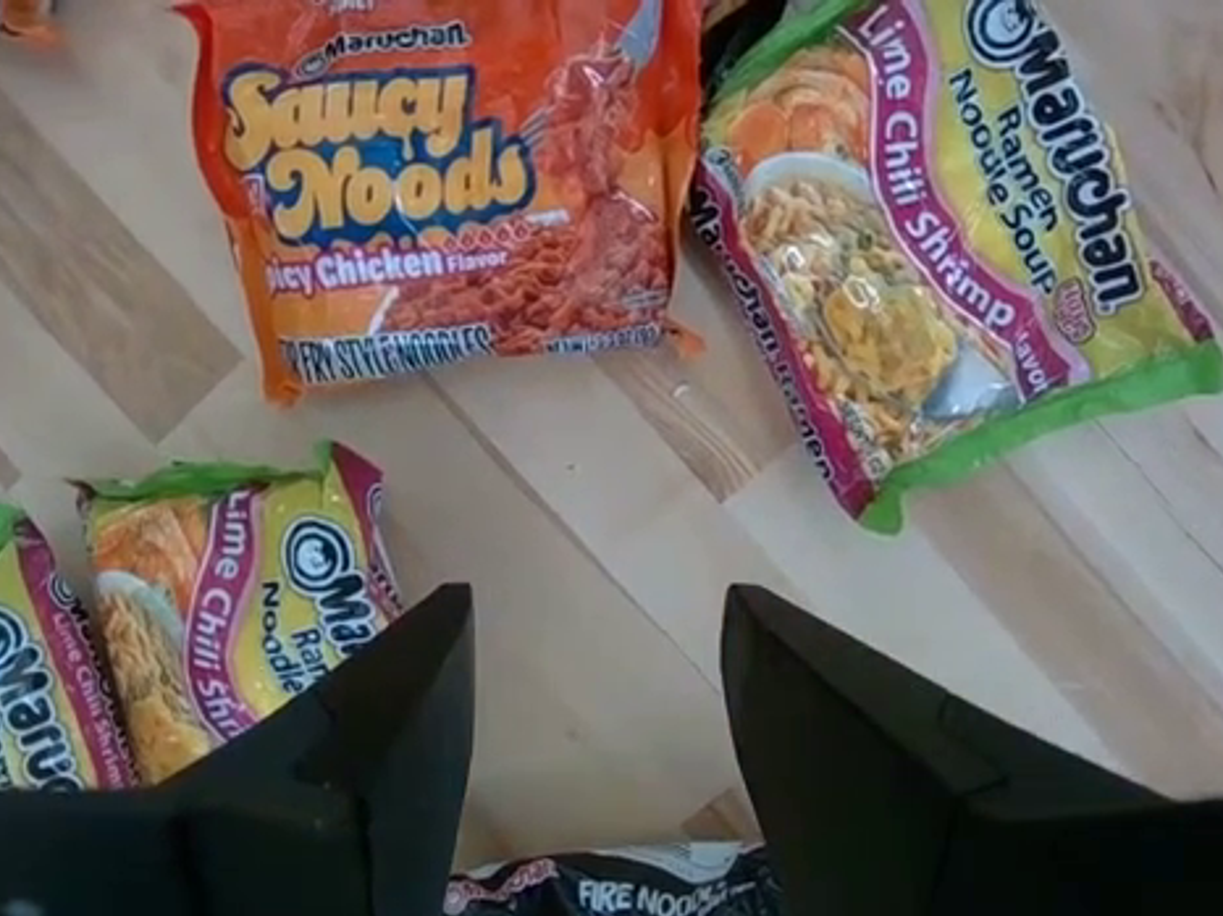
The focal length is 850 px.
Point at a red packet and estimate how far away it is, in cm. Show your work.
Pixel: (447, 169)
Edge pixels: (217, 204), (689, 150)
Span in pixels = sqrt((689 - 217)^2 + (204 - 150)^2) = 475 px
Physical span ≈ 13.7 cm
Depth = focal length * physical span / span in pixels = 850 * 13.7 / 475 = 24.5 cm
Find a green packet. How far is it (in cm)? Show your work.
Pixel: (932, 221)
Edge pixels: (755, 329), (1116, 142)
Span in pixels = sqrt((1116 - 755)^2 + (329 - 142)^2) = 407 px
Physical span ≈ 11.0 cm
Depth = focal length * physical span / span in pixels = 850 * 11.0 / 407 = 23.0 cm
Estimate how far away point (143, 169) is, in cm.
28.5
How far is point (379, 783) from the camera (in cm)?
6.4
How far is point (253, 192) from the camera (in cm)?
23.9
